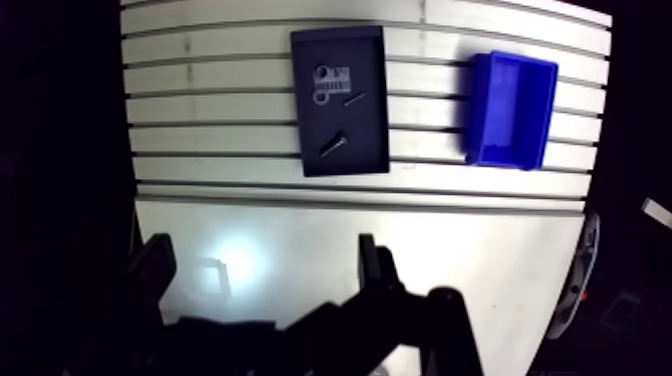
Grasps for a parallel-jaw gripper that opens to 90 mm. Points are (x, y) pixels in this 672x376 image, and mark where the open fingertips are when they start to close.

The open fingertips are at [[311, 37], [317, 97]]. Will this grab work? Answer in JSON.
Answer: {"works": false, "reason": "too_narrow"}

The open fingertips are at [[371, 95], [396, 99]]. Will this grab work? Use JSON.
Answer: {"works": true}

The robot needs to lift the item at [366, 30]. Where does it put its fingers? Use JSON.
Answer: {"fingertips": [[284, 67], [345, 67]]}

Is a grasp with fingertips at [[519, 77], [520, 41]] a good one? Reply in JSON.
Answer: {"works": true}

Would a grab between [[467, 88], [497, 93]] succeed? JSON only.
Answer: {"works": true}

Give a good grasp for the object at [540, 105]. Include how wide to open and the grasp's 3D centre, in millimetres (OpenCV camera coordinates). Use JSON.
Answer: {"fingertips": [[464, 96], [497, 99]], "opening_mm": 49, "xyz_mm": [205, -138, 486]}

